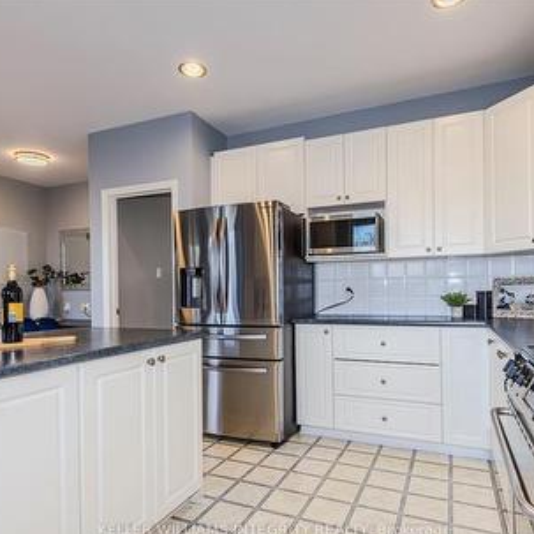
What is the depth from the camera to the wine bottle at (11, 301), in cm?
166.0
